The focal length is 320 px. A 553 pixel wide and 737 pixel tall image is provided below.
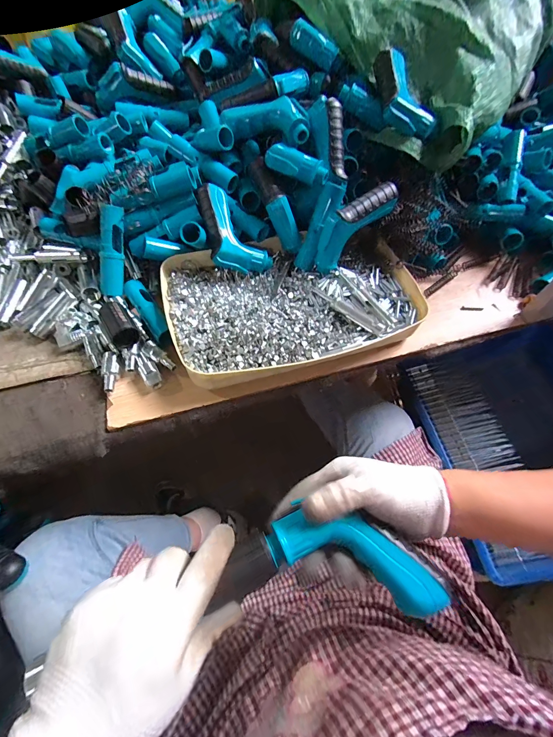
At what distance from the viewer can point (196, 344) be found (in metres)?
0.376

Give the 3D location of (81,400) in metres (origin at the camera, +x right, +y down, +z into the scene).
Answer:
(-0.242, 0.039, 0.393)

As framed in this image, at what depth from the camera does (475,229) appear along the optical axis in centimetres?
52.5

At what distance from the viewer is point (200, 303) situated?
42.7cm

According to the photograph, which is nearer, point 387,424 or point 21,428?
point 21,428

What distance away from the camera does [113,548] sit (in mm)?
478

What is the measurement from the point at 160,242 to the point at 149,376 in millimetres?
208

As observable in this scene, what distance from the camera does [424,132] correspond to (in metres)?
0.433

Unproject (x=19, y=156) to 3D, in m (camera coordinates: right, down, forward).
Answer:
(-0.420, -0.347, 0.499)

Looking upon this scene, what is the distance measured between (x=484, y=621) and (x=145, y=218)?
26.50 inches

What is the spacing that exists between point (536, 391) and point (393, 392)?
286mm

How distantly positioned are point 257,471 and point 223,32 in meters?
0.872

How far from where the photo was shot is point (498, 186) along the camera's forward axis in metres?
0.516

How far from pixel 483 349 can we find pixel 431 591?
2.212 feet

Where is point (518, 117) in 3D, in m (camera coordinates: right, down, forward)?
(0.495, -0.514, 0.641)

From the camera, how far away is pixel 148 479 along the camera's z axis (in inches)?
31.42

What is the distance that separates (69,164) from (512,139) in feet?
2.299

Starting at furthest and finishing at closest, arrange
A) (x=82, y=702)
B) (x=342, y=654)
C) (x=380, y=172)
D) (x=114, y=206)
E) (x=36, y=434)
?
(x=380, y=172) → (x=114, y=206) → (x=36, y=434) → (x=342, y=654) → (x=82, y=702)

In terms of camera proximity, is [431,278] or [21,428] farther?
[431,278]

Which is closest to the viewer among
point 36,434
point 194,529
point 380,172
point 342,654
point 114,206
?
point 342,654

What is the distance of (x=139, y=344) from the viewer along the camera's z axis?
411 mm

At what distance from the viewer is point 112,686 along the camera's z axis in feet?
0.605

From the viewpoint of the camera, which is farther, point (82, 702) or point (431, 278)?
point (431, 278)
